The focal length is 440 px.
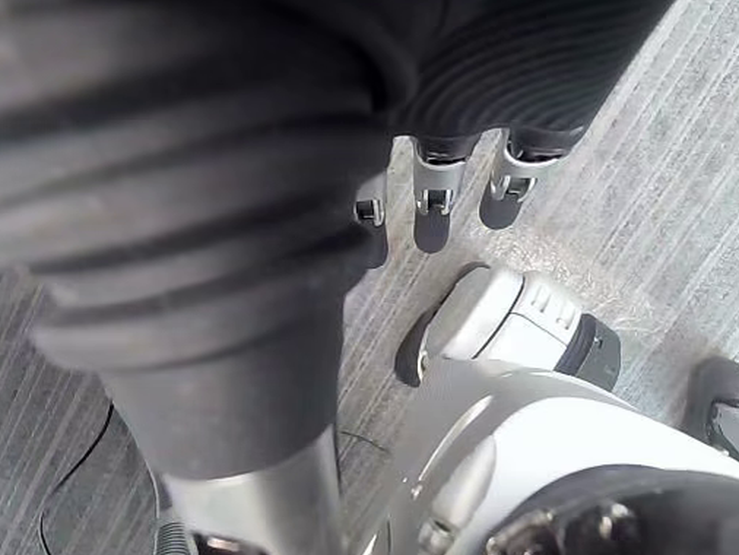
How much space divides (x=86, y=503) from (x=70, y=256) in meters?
0.924

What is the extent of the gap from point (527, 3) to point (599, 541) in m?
0.099

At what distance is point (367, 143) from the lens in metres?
0.064

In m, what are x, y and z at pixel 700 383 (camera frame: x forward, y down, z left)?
(0.583, 0.137, -0.425)

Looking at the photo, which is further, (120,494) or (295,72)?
(120,494)

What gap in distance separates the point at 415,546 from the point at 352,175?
103 mm

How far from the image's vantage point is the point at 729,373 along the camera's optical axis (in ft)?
1.857

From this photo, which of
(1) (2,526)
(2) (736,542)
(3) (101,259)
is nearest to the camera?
(3) (101,259)

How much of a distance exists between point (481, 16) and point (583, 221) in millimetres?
592

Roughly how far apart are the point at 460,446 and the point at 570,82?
0.339ft

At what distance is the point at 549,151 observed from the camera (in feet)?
0.452

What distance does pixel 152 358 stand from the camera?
51mm

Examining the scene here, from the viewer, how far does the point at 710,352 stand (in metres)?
0.594

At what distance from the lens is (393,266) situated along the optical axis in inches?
24.93

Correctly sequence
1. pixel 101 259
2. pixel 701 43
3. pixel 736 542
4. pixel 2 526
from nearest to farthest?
1. pixel 101 259
2. pixel 736 542
3. pixel 701 43
4. pixel 2 526

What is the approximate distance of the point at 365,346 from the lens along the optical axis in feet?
2.125

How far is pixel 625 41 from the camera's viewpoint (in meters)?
0.080

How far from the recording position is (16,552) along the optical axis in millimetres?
776

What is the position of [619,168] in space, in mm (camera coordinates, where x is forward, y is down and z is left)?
(588, -137, -318)

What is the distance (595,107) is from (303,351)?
0.289 ft

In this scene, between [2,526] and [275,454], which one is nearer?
[275,454]

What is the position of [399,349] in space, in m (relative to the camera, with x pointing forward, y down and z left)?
(0.640, 0.106, -0.043)

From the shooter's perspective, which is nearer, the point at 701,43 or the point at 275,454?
the point at 275,454
